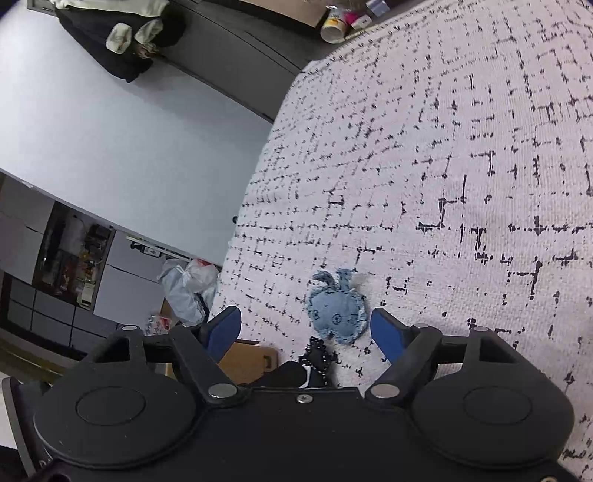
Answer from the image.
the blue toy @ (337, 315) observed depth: 0.224 m.
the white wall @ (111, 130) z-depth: 1.016 m.
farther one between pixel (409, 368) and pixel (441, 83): Pixel (441, 83).
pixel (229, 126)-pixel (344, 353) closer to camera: Pixel (344, 353).
